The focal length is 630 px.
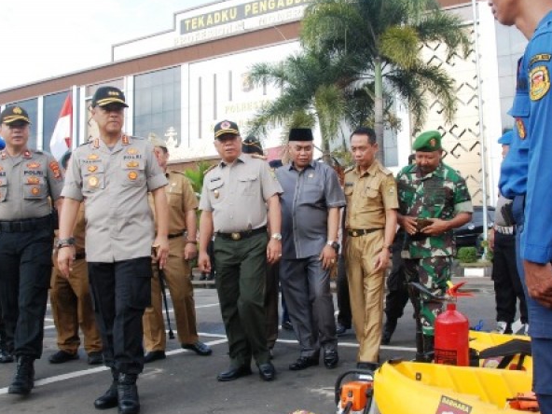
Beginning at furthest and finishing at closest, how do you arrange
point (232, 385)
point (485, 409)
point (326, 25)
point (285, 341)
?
point (326, 25)
point (285, 341)
point (232, 385)
point (485, 409)

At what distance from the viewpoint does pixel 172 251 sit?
601cm

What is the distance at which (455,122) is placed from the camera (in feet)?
107

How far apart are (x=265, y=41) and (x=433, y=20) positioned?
18569mm

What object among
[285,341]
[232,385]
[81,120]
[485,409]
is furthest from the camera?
[81,120]

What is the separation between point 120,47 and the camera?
156ft

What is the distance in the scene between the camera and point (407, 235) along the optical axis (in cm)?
511

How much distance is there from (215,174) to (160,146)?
3.73 ft

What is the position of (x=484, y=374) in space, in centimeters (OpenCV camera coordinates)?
(108, 87, 325)

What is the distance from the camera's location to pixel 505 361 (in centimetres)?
355

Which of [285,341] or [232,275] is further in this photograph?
[285,341]

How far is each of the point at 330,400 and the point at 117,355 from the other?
1.43 meters

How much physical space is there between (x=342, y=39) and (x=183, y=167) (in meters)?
21.8

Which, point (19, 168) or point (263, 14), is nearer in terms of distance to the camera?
point (19, 168)

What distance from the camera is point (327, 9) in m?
21.3

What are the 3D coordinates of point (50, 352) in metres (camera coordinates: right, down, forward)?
(-2.22, 1.44, 6.24)

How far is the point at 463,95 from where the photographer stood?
3256 cm

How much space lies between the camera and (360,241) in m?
5.17

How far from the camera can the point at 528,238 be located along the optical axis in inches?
74.2

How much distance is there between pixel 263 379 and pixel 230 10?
39897 mm

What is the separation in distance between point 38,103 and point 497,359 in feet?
173

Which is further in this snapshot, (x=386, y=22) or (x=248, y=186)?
(x=386, y=22)

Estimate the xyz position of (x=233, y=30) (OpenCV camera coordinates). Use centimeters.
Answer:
(-284, -1184, 4177)
